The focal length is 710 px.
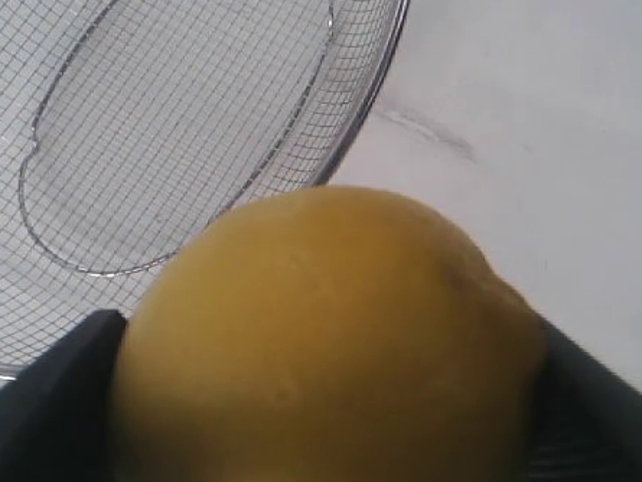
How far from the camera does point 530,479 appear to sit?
11.0cm

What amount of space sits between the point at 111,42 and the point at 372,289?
12.99 inches

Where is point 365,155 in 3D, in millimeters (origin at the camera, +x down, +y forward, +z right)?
(-43, 355, 23)

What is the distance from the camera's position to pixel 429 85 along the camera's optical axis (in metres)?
0.359

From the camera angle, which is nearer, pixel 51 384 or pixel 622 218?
pixel 51 384

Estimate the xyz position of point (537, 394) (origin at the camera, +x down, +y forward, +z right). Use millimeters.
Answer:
(22, 106, 31)

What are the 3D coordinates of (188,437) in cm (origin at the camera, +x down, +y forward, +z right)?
(2.4, 9.2, -1.7)

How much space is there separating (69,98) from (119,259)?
0.094m

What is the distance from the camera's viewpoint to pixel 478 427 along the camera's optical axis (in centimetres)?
9.6

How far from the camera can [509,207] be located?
1.119 feet

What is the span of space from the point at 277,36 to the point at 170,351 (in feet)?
0.985

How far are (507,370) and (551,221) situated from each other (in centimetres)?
25.3

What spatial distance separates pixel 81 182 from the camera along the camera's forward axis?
367 mm

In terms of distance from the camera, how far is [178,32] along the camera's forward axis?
0.377 metres

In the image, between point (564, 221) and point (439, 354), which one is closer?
point (439, 354)

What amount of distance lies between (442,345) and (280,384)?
2.1 cm

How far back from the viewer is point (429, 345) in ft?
0.304

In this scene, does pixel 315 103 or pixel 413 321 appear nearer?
pixel 413 321

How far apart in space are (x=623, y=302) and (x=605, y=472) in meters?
0.257

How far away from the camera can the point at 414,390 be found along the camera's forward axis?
0.091 metres

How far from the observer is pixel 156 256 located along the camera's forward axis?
354 mm
